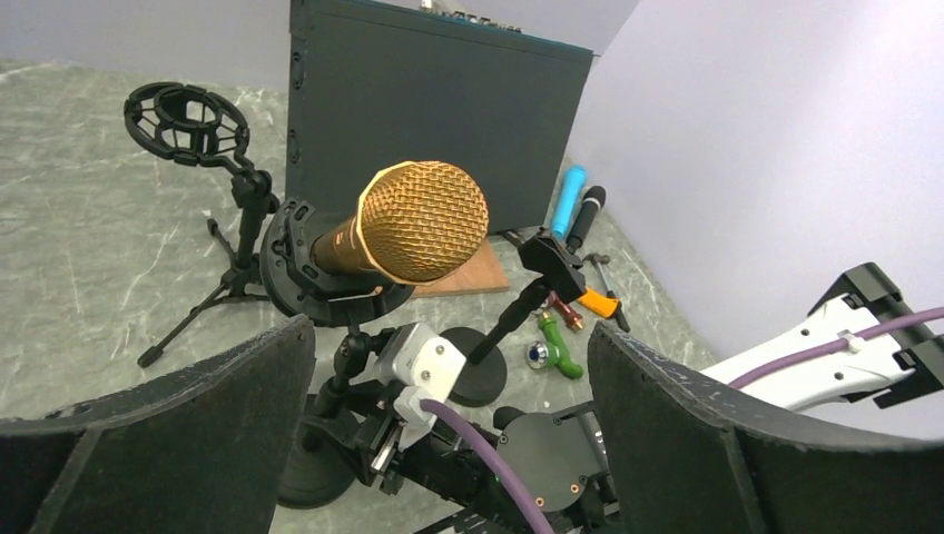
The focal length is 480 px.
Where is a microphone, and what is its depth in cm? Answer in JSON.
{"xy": [414, 233], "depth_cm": 22.6}
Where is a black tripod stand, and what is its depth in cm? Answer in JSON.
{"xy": [207, 125], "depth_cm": 41.2}
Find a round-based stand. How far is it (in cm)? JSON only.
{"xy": [483, 378], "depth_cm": 61.4}
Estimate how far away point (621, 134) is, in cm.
105.2
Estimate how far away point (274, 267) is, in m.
0.34
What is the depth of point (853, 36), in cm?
71.3
